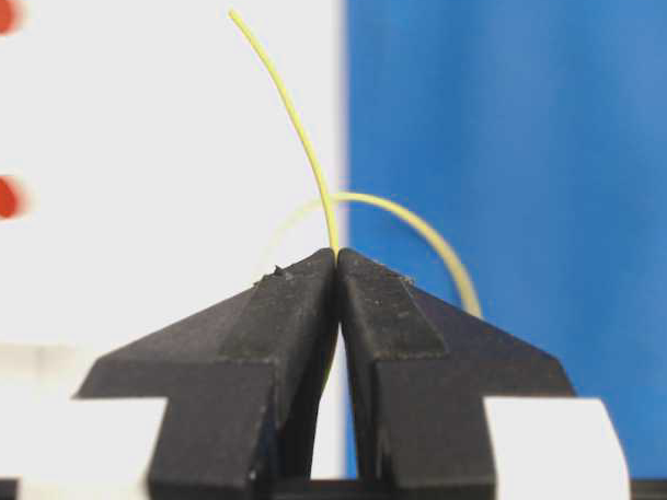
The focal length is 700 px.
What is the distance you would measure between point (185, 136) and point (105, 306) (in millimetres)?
69

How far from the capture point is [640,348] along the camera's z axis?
27.3 cm

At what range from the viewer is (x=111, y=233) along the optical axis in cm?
25.2

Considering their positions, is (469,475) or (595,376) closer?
(469,475)

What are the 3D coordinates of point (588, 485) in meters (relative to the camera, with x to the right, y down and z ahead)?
(0.023, 0.021, 0.063)

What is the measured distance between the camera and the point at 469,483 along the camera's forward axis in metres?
0.063

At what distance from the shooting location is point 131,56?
255mm

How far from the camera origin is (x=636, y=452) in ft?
0.890

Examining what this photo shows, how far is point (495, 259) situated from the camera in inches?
10.59

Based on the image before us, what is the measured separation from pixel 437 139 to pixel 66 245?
0.140 meters

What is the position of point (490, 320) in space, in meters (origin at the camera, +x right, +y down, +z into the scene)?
(0.060, 0.027, 0.269)

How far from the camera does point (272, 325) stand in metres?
0.092

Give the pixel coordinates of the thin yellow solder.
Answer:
(298, 126)

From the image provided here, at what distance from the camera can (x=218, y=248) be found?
0.849 ft

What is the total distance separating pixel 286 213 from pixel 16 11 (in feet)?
0.371

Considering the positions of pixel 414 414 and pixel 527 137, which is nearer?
pixel 414 414

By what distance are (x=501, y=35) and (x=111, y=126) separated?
15.2cm

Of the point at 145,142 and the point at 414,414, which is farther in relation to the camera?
the point at 145,142
